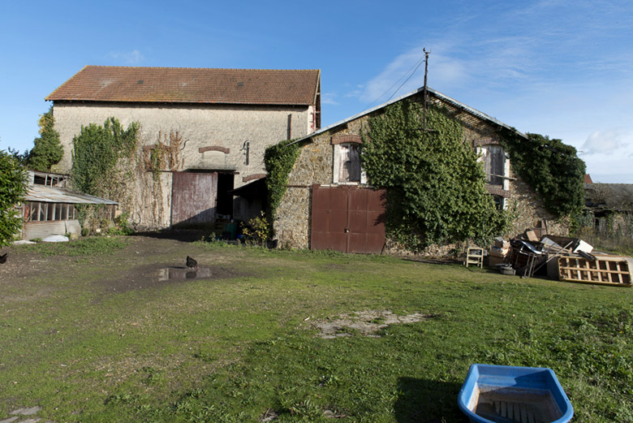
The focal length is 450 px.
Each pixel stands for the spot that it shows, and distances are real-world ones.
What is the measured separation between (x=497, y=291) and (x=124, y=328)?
7537mm

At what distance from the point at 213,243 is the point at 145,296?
384 inches

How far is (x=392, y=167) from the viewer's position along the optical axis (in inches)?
663

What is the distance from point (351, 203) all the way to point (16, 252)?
11.5 m

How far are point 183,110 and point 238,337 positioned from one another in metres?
20.4

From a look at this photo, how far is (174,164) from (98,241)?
25.1 feet

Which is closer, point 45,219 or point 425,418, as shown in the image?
point 425,418

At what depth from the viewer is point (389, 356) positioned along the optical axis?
209 inches

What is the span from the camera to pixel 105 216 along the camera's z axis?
24.0 meters

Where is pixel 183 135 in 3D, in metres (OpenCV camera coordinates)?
(-7.20, -4.10, 24.20)

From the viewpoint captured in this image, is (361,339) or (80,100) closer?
(361,339)

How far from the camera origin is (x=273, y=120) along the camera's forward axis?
2420 centimetres

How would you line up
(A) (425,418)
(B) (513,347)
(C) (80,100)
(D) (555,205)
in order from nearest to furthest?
(A) (425,418) < (B) (513,347) < (D) (555,205) < (C) (80,100)

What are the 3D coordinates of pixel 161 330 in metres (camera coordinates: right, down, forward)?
(-2.29, 1.75, 6.57)

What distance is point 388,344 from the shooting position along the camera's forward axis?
5785 mm

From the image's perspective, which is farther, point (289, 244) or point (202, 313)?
point (289, 244)

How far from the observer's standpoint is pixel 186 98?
24.3 meters

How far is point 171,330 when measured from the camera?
6.53 m

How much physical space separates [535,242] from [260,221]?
401 inches

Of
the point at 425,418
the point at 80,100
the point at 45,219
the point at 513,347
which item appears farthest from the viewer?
the point at 80,100

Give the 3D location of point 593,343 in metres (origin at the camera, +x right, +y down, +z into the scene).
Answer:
(3.59, 1.70, 5.78)

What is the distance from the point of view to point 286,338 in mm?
6109

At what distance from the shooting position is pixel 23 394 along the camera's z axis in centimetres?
433
